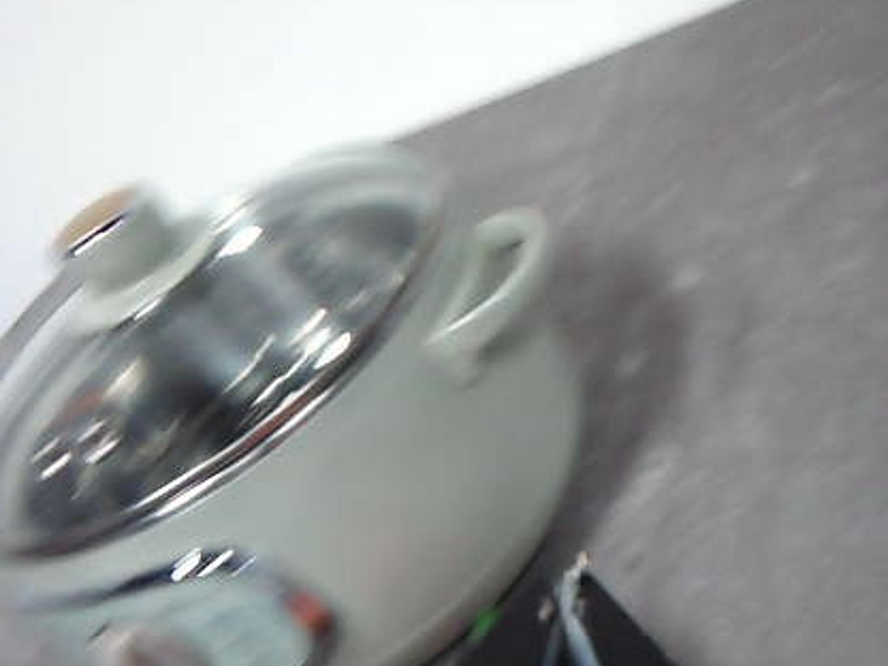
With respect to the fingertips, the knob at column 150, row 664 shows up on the left side of the frame.
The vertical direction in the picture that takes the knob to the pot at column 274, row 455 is up.
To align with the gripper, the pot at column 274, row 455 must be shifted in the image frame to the right.
